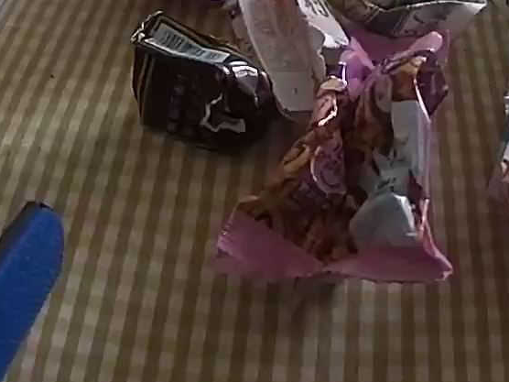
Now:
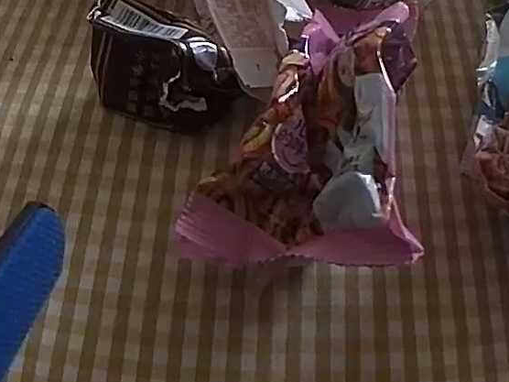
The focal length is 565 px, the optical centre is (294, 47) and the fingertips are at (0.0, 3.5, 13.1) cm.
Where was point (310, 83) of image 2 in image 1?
[347, 108]
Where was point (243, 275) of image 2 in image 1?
[277, 290]
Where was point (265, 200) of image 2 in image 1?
[302, 218]
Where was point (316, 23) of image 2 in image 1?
[352, 50]
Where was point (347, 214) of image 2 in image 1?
[382, 234]
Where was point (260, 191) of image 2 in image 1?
[298, 210]
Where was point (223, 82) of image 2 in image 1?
[262, 105]
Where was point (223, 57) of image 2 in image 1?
[263, 80]
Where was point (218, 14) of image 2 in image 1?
[257, 38]
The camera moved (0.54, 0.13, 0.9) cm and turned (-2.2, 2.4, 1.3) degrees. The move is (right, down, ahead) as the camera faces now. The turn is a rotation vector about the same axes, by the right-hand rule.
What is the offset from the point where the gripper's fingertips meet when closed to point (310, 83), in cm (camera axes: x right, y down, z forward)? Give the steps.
Same point in image 1: (347, 108)
Lens distortion: small
Corrected for the turn = (347, 108) rotated by (2.2, -2.4, -1.3) degrees = (324, 85)
Disparity in x = 324 − 310 = 14 px
Pixels from centre = 324 − 294 = 30 px
Depth = (focal length × move right − pixels from centre × move ahead) ÷ disparity = (565 × 0.54 − 30 × 0.9) ÷ 14 = (305.1 − 27) ÷ 14 = 278.1 ÷ 14 = 19.9 cm
Right of the camera = (x − centre x) × depth ÷ focal length = (310 − 294) × 19.9 ÷ 565 = 0.6 cm
Down from the camera = (y − centre y) × depth ÷ focal length = (83 − 47) × 19.9 ÷ 565 = 1.3 cm
Offset = (right, down, depth) − fingertips = (0.6, 1.3, 19.9) − (0.0, 3.5, 13.1) = (0.6, -2.2, 6.8) cm
Between the fingers? no
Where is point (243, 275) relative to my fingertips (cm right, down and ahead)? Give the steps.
Same point in image 1: (277, 290)
Lens distortion: too large to triangulate
Depth ≈ 19.4 cm
Right of the camera ≈ -1.9 cm
Down from the camera ≈ 8.3 cm
Offset = (right, down, depth) − fingertips = (-1.9, 8.3, 19.4) − (0.0, 3.5, 13.1) = (-1.9, 4.8, 6.3) cm
Between the fingers? no
